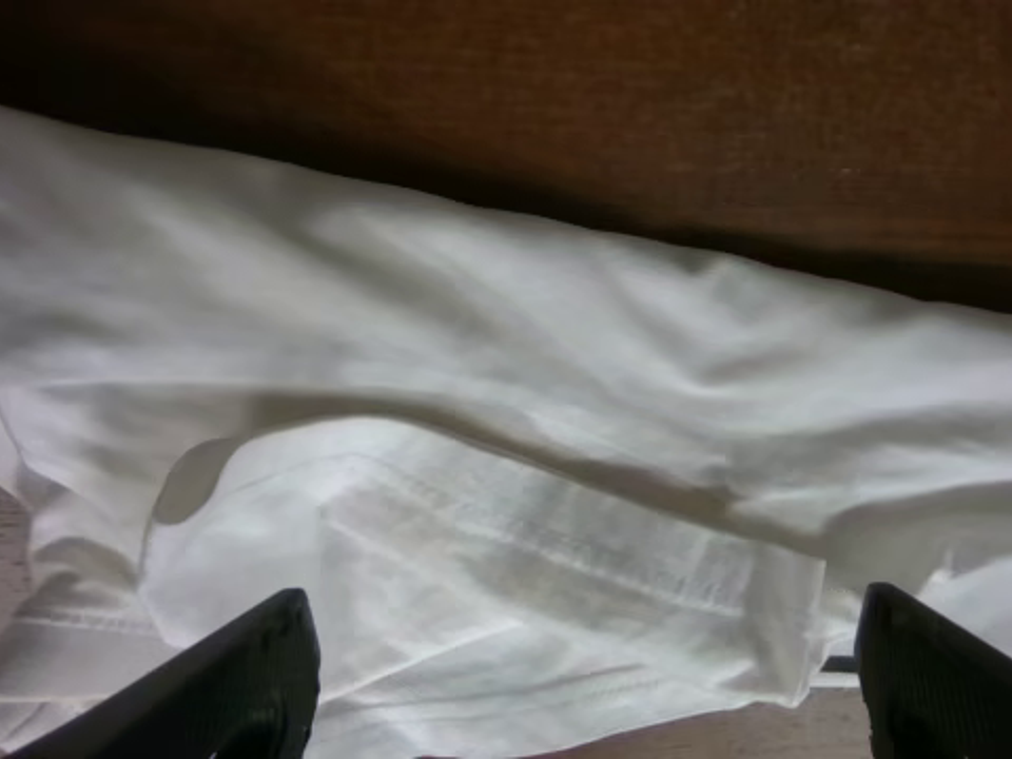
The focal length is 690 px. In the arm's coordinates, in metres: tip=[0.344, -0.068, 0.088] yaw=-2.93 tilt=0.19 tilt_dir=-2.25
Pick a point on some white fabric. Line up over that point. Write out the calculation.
White fabric: at (582, 445)
Where the gripper would land: (539, 399)
Error right in the picture ≈ 0.012 m
Error up in the picture ≈ -0.015 m
Picture right, in the arm's axes = (cos(yaw), sin(yaw)) = (cos(-2.93), sin(-2.93)) = (-0.978, -0.210)
Picture up, in the arm's axes = (-sin(yaw), cos(yaw)) = (0.210, -0.978)
Move = error right × picture right + error up × picture up = 0.012 × (-0.978, -0.210) + (-0.015) × (0.210, -0.978) = (-0.015, 0.012) m
Goal = tip + move = (0.344, -0.068) + (-0.015, 0.012) = (0.329, -0.056) m
Distance to move = √((-0.015)² + 0.012²) = 0.019 m
Already lined up (within 0.02 m)? 0.019 < 0.02, so yes
